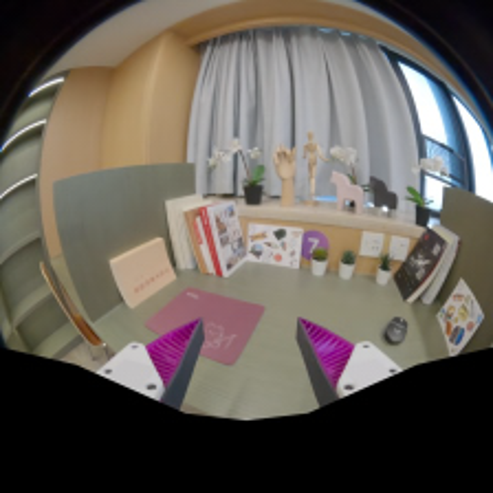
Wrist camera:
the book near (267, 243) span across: 0.135 m
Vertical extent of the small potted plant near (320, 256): 0.087 m
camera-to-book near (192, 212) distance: 0.634 m
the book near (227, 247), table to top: 0.230 m
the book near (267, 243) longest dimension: 0.196 m
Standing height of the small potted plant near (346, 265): 0.092 m
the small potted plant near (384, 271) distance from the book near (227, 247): 0.559 m
